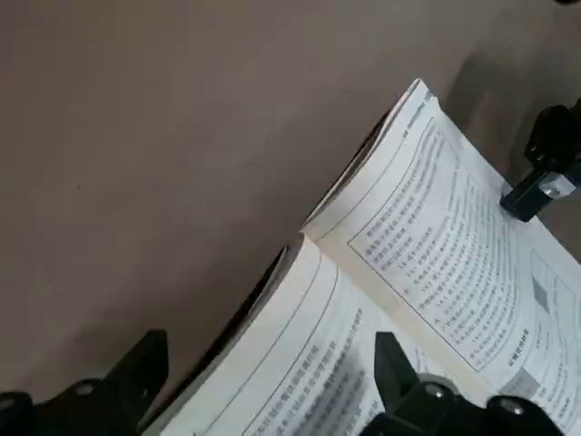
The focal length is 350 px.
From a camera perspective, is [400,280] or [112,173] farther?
[400,280]

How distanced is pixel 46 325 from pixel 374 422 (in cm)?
13.6

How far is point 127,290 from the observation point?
158mm

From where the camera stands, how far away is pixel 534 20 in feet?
1.252

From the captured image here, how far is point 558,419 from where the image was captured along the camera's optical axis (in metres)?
0.224

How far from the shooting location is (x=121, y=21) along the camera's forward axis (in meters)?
0.183

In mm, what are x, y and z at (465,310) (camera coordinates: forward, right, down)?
(207, 103, 52)

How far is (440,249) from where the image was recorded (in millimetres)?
205

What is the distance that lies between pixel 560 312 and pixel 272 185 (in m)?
0.232

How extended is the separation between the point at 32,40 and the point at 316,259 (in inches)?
6.61

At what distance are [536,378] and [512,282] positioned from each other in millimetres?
60

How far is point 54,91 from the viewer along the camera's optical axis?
0.162m

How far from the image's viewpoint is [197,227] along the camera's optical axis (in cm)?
17.7

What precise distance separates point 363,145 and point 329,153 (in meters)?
0.028

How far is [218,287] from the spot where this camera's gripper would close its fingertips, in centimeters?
3.9

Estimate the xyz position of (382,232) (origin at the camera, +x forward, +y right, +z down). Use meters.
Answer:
(0.195, 0.050, 0.006)

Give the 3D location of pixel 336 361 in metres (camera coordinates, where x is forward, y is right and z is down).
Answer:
(0.154, 0.019, 0.061)

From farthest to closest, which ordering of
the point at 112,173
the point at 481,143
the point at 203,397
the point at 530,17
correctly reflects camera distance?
1. the point at 530,17
2. the point at 481,143
3. the point at 112,173
4. the point at 203,397

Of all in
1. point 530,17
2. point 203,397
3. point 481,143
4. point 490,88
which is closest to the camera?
point 203,397

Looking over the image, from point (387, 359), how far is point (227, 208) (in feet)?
0.355

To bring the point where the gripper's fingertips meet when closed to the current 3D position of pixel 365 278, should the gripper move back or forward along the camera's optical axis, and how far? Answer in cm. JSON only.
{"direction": "forward", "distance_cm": 3.8}

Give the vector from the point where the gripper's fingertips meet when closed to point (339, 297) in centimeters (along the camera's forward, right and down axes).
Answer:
(1.1, 3.0, -1.5)

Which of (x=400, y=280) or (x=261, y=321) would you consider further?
(x=400, y=280)

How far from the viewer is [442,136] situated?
0.816ft

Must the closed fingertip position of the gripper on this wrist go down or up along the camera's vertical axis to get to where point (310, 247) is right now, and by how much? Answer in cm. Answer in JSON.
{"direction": "up", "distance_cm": 3.9}

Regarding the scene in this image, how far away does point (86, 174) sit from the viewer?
0.528 feet

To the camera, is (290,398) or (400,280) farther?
(400,280)
